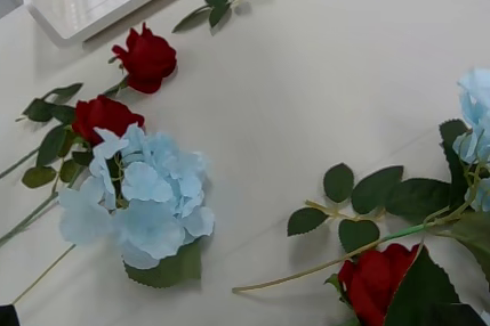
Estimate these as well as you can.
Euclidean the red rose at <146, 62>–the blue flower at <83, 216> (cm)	26.3
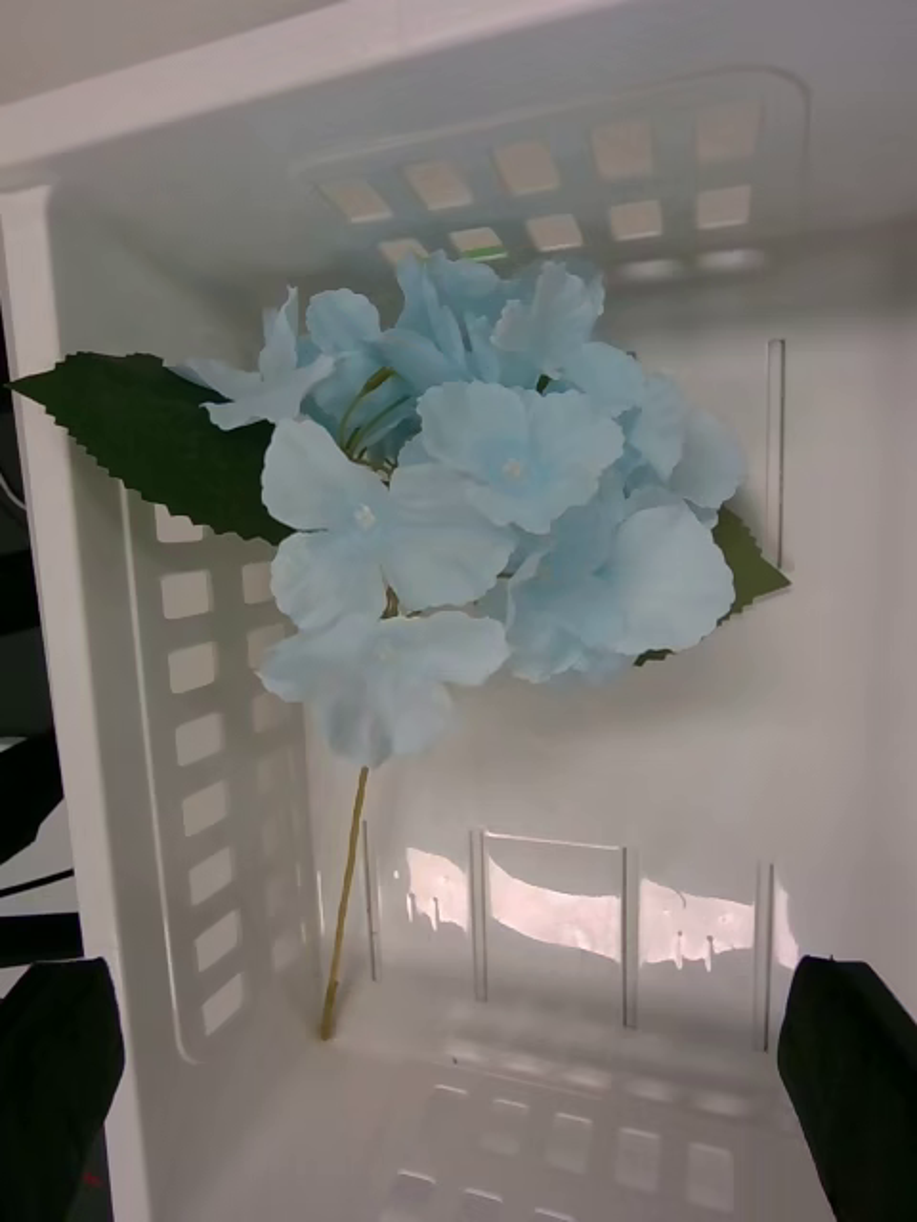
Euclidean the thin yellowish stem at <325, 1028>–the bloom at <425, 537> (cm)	25.5
